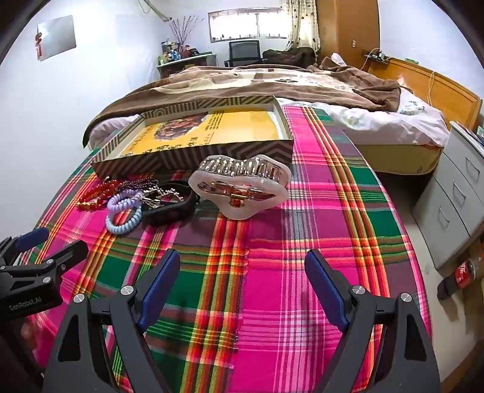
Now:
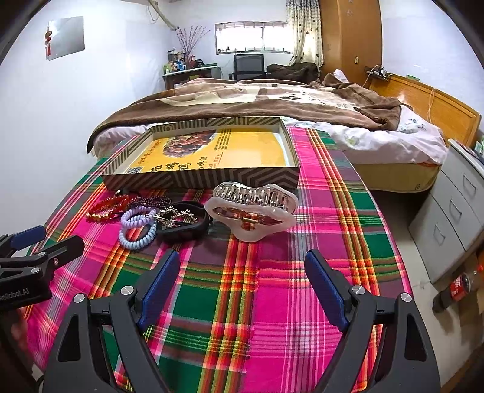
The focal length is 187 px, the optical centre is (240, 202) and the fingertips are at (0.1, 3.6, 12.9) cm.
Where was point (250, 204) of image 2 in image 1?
[237, 176]
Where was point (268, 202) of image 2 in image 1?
[256, 174]
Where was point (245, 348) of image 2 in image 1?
[232, 340]
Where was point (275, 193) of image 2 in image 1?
[264, 164]
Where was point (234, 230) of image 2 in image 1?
[222, 207]
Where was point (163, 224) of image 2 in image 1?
[148, 205]
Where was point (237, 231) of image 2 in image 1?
[225, 208]
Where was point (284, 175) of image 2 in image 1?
[277, 149]
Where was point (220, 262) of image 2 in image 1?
[207, 243]
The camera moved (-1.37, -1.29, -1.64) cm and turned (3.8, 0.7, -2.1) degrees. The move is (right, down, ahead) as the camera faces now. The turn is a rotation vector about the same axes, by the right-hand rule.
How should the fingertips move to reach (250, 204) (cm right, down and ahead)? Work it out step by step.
Same point in image 1: (237, 176)
Lens distortion: small
Without the rotation = (237, 176) rotated by (-3.8, -0.7, 2.1) degrees = (235, 188)
Parallax in y = 188 − 204 = -16 px
Pixels from centre = 188 − 202 = -14 px
Depth = (focal length × move down − pixels from centre × move ahead) / parallax = (187 × (-1.29) − (-14) × (-1.64)) / (-16) = (-241.23 − 22.96) / (-16) = -264.19 / (-16) = 16.5 cm
Right of the camera = (x − centre x) × depth / focal length = (250 − 240) × 16.5 / 187 = 0.9 cm
Down from the camera = (y − centre y) × depth / focal length = (204 − 202) × 16.5 / 187 = 0.2 cm
Offset = (right, down, depth) − fingertips = (0.9, 0.2, 16.5) − (0.1, 3.6, 12.9) = (0.8, -3.4, 3.6) cm
Between the fingers? no
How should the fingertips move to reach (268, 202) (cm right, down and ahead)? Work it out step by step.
Same point in image 1: (256, 174)
Lens distortion: small
Without the rotation = (256, 174) rotated by (-3.8, -0.7, 2.1) degrees = (254, 187)
Parallax in y = 187 − 202 = -15 px
Pixels from centre = 187 − 202 = -15 px
Depth = (focal length × move down − pixels from centre × move ahead) / parallax = (187 × (-1.29) − (-15) × (-1.64)) / (-15) = (-241.23 − 24.6) / (-15) = -265.83 / (-15) = 17.7 cm
Right of the camera = (x − centre x) × depth / focal length = (268 − 240) × 17.7 / 187 = 2.7 cm
Down from the camera = (y − centre y) × depth / focal length = (202 − 202) × 17.7 / 187 = 0.0 cm
Offset = (right, down, depth) − fingertips = (2.7, 0.0, 17.7) − (0.1, 3.6, 12.9) = (2.6, -3.6, 4.8) cm
Between the fingers? no
